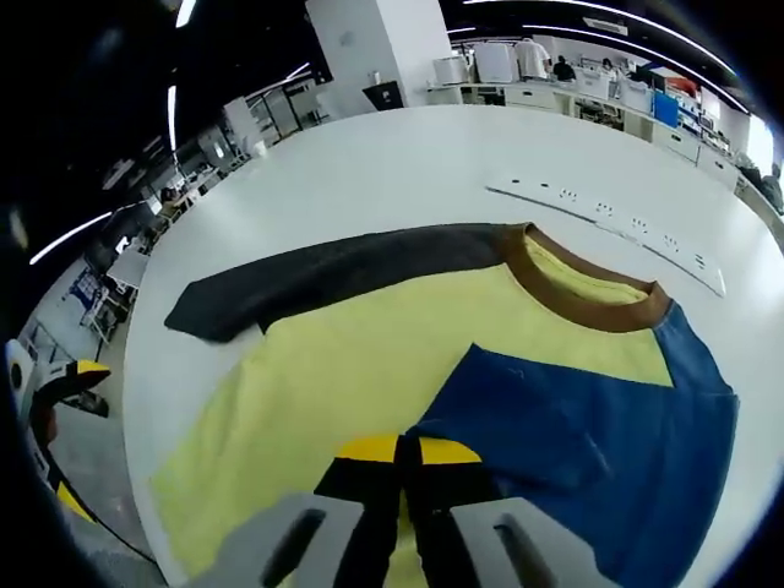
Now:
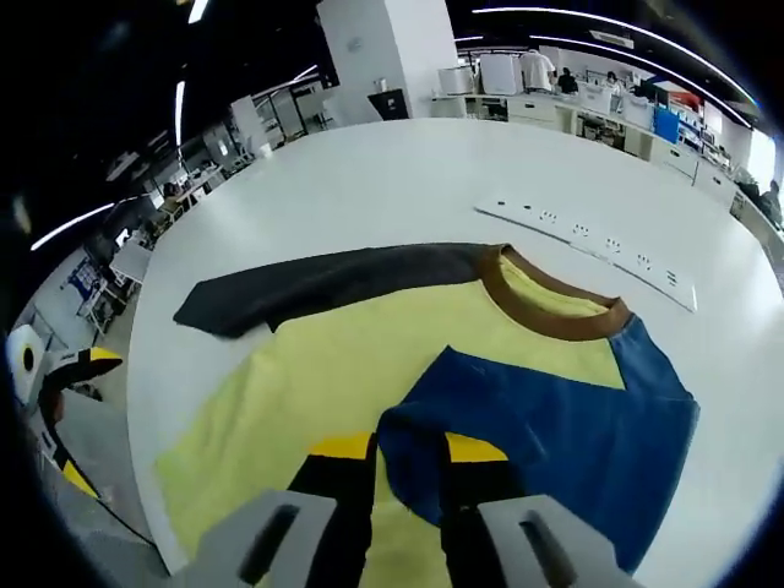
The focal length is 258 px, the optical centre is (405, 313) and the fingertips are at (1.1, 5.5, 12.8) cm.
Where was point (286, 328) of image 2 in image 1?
[278, 327]
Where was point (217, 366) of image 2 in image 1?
[207, 373]
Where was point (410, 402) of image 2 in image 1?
[438, 415]
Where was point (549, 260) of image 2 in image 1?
[574, 240]
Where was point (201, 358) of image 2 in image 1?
[192, 363]
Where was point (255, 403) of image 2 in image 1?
[248, 413]
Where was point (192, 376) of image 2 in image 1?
[183, 385]
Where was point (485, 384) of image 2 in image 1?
[524, 387]
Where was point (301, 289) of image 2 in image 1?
[295, 282]
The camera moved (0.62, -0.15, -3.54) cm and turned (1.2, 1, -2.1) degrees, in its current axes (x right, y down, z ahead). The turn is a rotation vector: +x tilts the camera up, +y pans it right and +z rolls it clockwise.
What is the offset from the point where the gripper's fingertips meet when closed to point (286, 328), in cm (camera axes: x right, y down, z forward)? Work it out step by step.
Match in image 1: (278, 327)
Lens distortion: small
With the camera's turn undone = (278, 327) rotated by (-1.2, -1, 2.1) degrees = (272, 328)
Parallax in x = 272 - 286 = -14 px
Pixels from centre = 272 - 405 = -133 px
Depth = (focal length · move right - pixels from centre · move ahead) / parallax = (258 · 0.62 - (-133) · (-3.54)) / (-14) = (159.96 - 470.82) / (-14) = -310.86 / (-14) = 22.2 cm
Right of the camera ≈ -11.1 cm
Down from the camera ≈ 1.4 cm
From the fingertips = (right, down, depth) - fingertips = (-11.1, 1.4, 22.2) - (1.1, 5.5, 12.8) = (-12.2, -4.1, 9.4) cm
Would the fingertips close on that exact spot? no
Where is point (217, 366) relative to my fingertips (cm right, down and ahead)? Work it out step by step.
Match in image 1: (207, 373)
Lens distortion: too large to triangulate
Depth ≈ 21.7 cm
Right of the camera ≈ -19.9 cm
Down from the camera ≈ 5.6 cm
From the fingertips = (right, down, depth) - fingertips = (-19.9, 5.6, 21.7) - (1.1, 5.5, 12.8) = (-21.0, 0.1, 8.9) cm
Would the fingertips close on that exact spot? no
